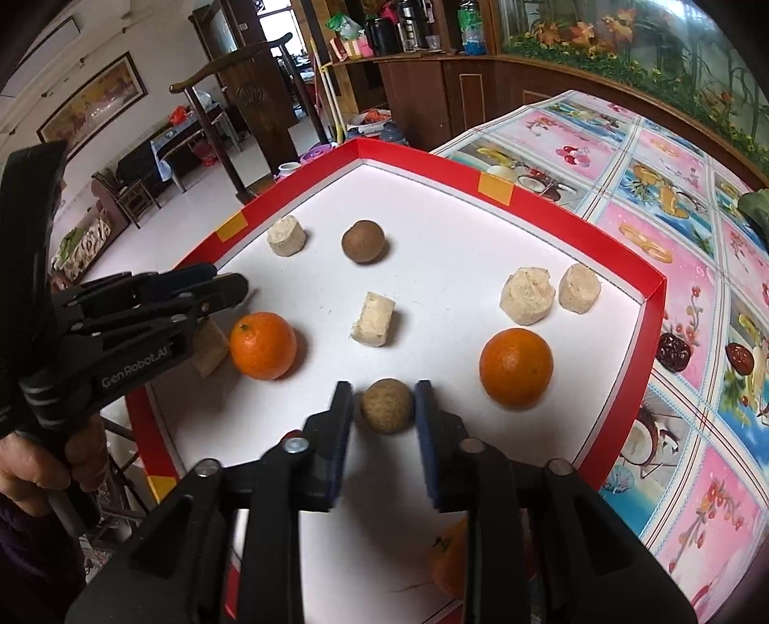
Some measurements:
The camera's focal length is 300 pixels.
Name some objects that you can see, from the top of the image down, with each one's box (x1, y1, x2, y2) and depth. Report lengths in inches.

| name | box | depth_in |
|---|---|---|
| wooden chair | [169, 33, 329, 204] | 26.6 |
| wooden cabinet | [379, 60, 456, 151] | 43.2 |
| beige candy chunk | [267, 215, 306, 257] | 6.7 |
| beige candy chunk | [559, 263, 601, 314] | 4.8 |
| beige candy chunk | [500, 267, 556, 325] | 4.9 |
| beige candy chunk | [350, 292, 395, 347] | 4.9 |

